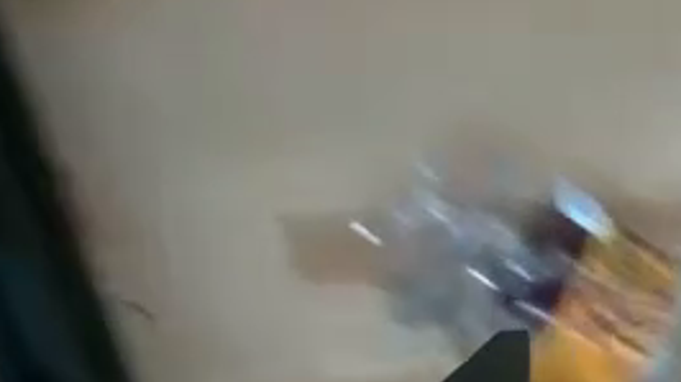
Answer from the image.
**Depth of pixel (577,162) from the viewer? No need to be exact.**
0.17 m

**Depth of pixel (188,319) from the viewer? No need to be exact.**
0.21 m

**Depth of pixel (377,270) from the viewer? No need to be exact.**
0.19 m

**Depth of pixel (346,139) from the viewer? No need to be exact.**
0.18 m

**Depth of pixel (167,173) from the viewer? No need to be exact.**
0.19 m

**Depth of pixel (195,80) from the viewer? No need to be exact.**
0.18 m

